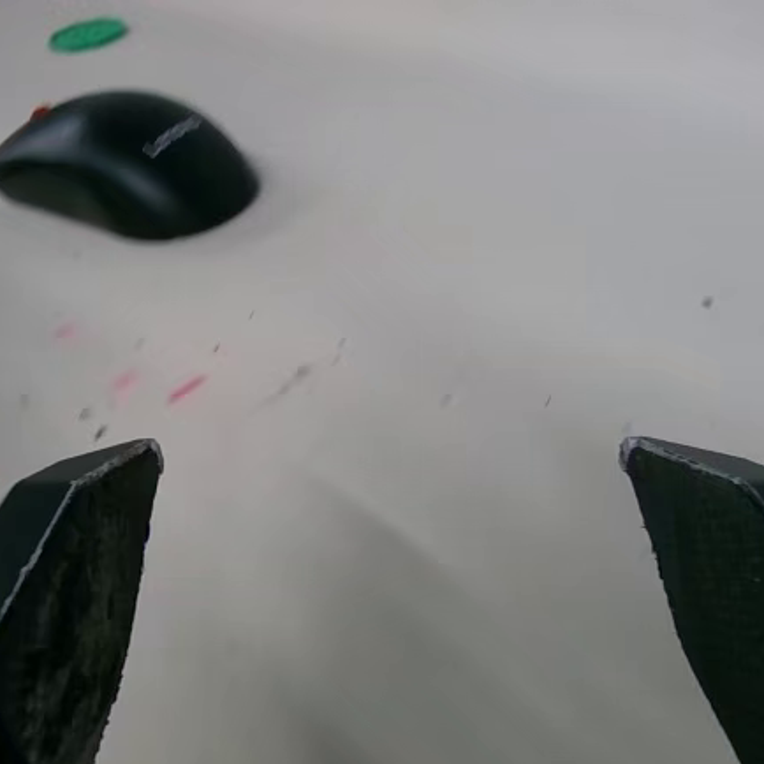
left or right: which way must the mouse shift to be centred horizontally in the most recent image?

right

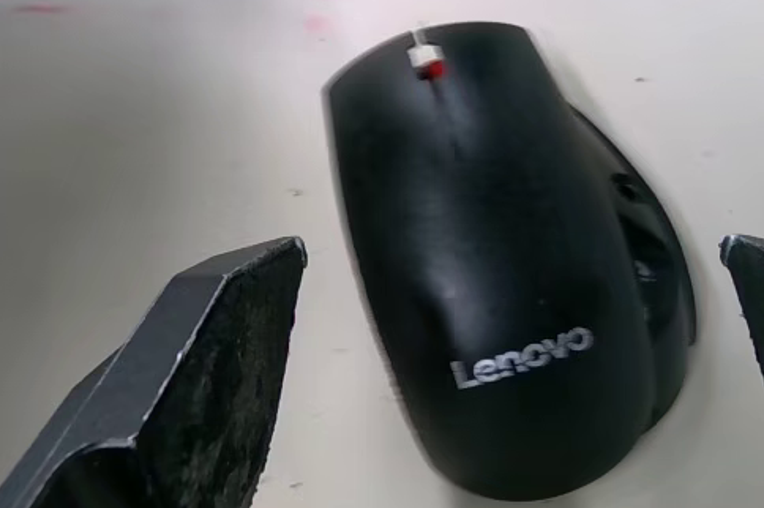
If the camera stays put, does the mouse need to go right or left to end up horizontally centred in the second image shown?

left

